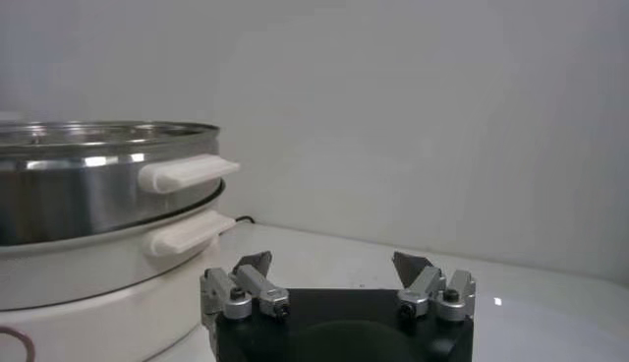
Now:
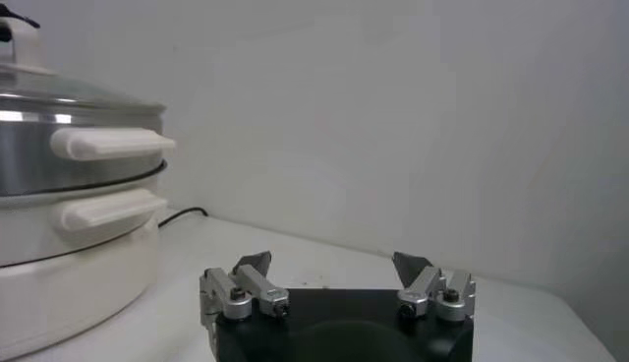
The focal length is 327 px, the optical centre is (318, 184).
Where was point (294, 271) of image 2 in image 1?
[348, 274]
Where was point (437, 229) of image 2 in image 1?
[486, 224]
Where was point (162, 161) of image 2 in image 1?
[221, 180]
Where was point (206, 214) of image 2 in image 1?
[254, 222]
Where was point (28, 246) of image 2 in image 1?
[125, 273]
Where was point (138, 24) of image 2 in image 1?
[174, 43]
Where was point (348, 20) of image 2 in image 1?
[382, 21]
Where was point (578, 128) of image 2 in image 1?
out of view
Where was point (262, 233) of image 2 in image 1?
[309, 237]
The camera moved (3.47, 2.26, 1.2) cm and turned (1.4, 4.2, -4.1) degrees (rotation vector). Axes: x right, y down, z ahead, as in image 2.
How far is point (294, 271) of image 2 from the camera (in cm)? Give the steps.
Match in image 1: (348, 274)
Lens distortion: small
With the camera's turn undone = (348, 274) rotated by (-1.4, -4.2, 4.1) degrees = (317, 283)
Parallax in x = 317 - 294 = 23 px
Pixels from centre = 317 - 318 = -1 px
Depth = (focal length * move right - pixels from centre * move ahead) / parallax = (327 * 3.47 - (-1) * 1.2) / 23 = (1134.69 - (-1.2)) / 23 = 1135.89 / 23 = 49.4 cm
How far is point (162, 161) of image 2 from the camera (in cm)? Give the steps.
Match in image 1: (221, 180)
Lens distortion: small
With the camera's turn undone = (221, 180) rotated by (-1.4, -4.2, 4.1) degrees = (195, 180)
Parallax in x = 195 - 162 = 33 px
Pixels from centre = 195 - 318 = -123 px
Depth = (focal length * move right - pixels from centre * move ahead) / parallax = (327 * 3.47 - (-123) * 1.2) / 33 = (1134.69 - (-147.6)) / 33 = 1282.29 / 33 = 38.9 cm
